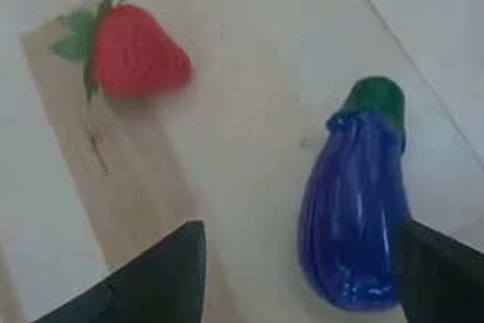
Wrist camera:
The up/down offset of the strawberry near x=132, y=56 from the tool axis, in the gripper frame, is 3 centimetres up.
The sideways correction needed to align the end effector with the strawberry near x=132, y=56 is 5 centimetres to the left.
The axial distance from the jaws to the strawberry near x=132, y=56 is 7 centimetres.
